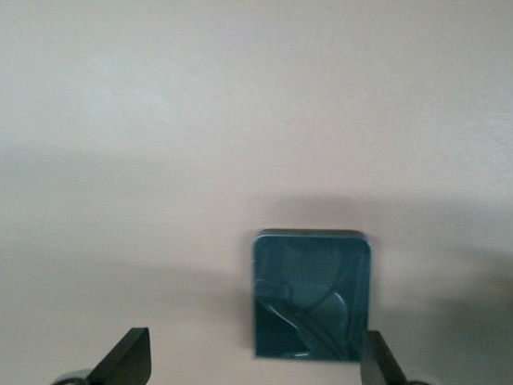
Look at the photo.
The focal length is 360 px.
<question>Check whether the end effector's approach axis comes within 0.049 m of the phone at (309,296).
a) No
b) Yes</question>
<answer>b</answer>
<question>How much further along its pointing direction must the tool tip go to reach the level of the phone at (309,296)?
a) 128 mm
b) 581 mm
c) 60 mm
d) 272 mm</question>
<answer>c</answer>
